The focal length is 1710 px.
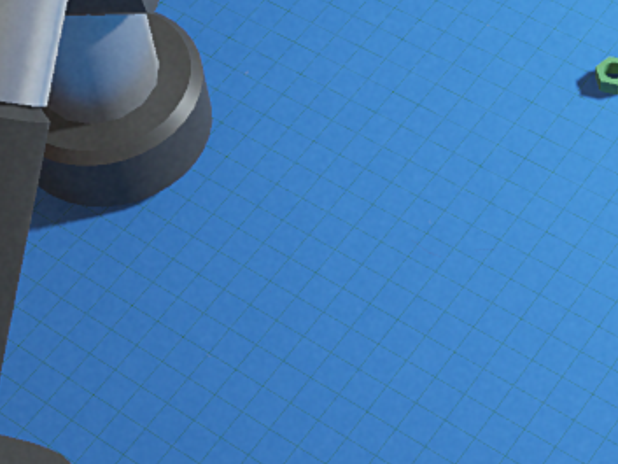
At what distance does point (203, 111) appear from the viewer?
659 millimetres

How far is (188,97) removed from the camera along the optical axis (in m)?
0.646

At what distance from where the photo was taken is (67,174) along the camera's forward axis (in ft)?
2.110

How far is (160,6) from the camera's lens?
719 mm

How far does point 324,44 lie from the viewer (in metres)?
0.699
